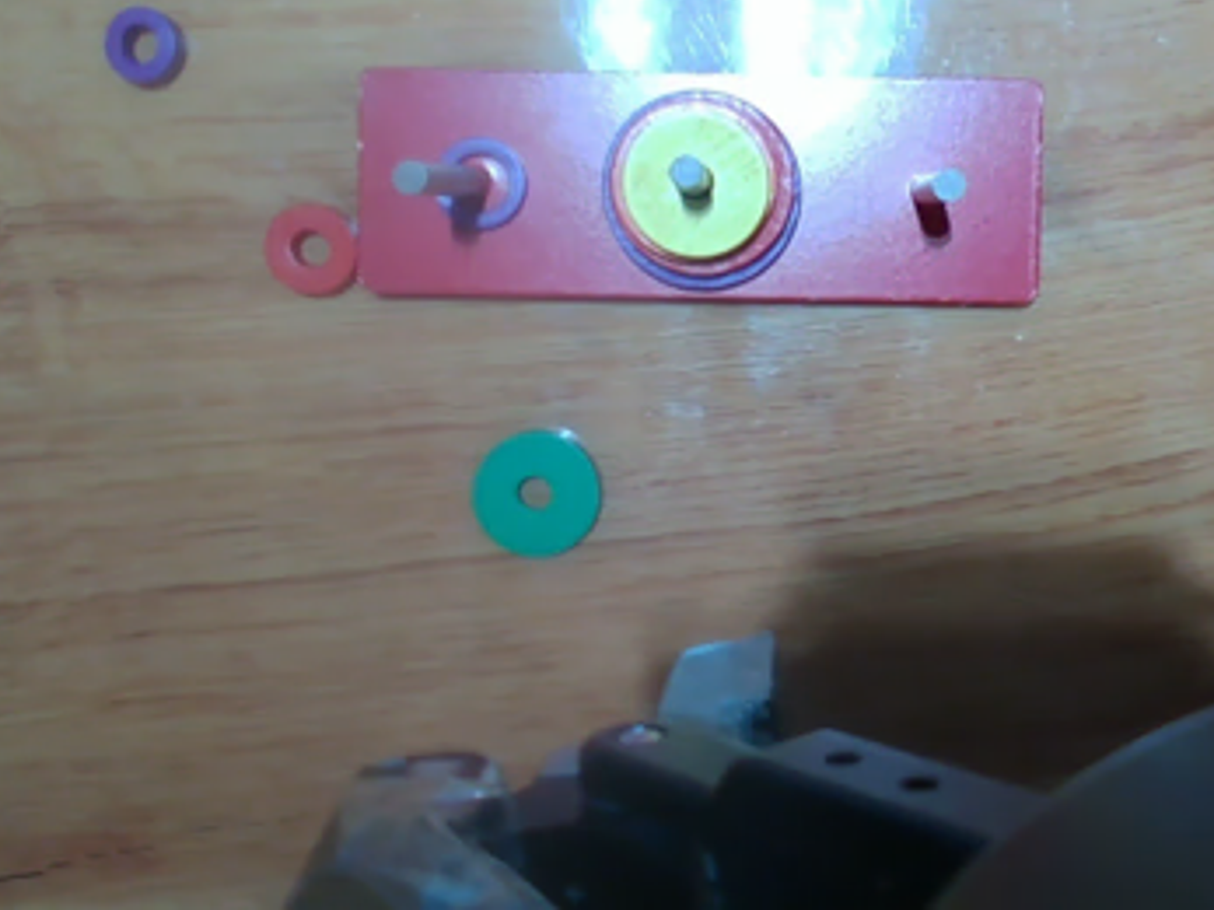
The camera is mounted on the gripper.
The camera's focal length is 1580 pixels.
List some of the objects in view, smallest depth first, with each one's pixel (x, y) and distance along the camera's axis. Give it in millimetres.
- yellow ring: [739, 204], 383 mm
- red peg board: [858, 145], 415 mm
- purple ring: [131, 22], 422 mm
- orange ring: [288, 229], 424 mm
- green ring: [558, 456], 424 mm

